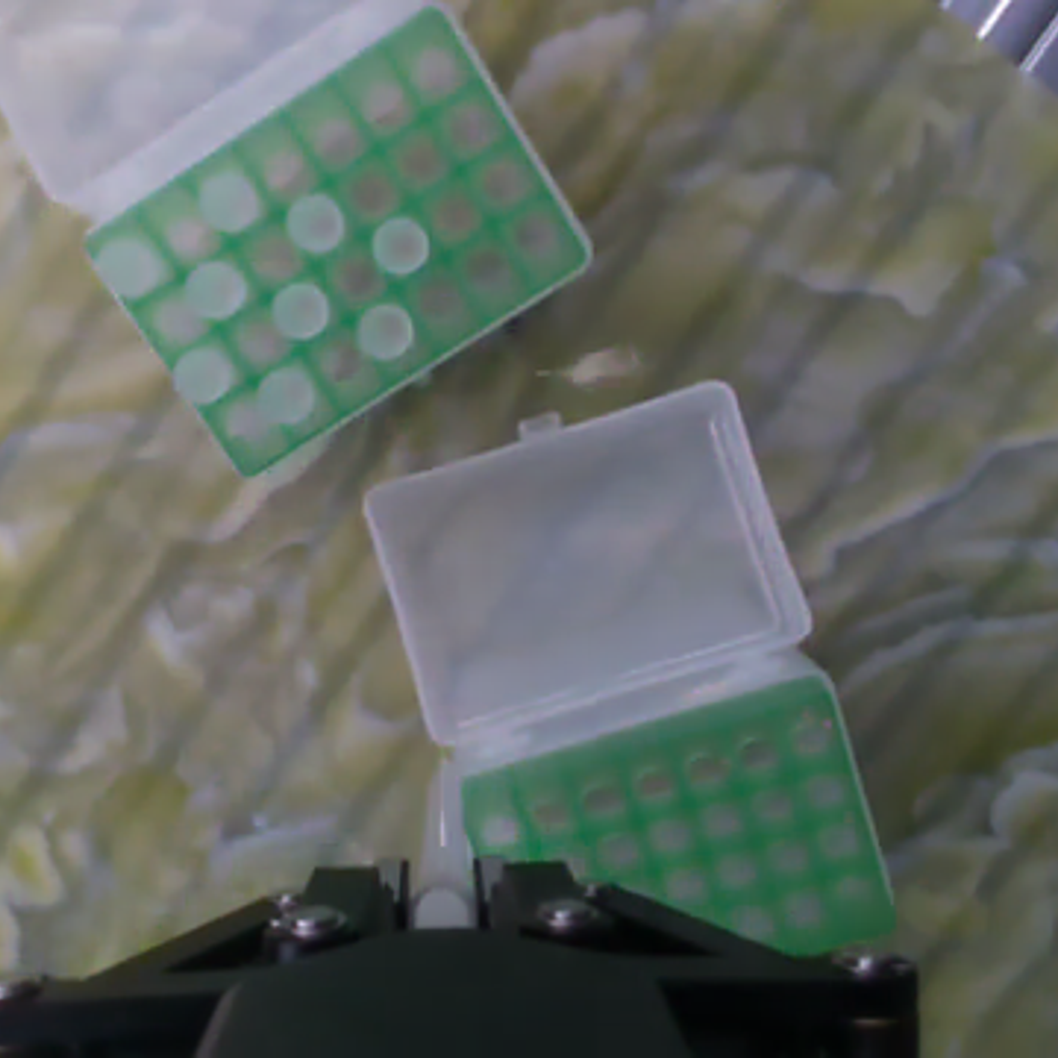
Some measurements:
Taking its longest dimension, the grid at 360,236 measures about 11.9 centimeters.
